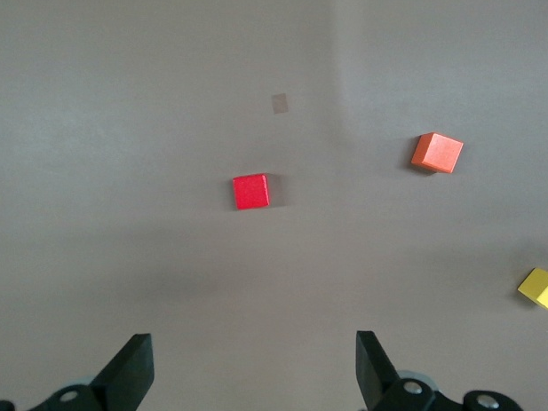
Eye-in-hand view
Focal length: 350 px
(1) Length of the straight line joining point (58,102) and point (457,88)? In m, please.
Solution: That's roughly 0.644 m.
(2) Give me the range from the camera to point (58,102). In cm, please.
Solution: Roughly 56.1 cm from the viewpoint.
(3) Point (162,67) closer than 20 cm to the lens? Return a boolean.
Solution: false
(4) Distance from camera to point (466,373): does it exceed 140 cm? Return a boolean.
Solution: false
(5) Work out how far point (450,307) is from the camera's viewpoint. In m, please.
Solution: Depth: 0.590 m.
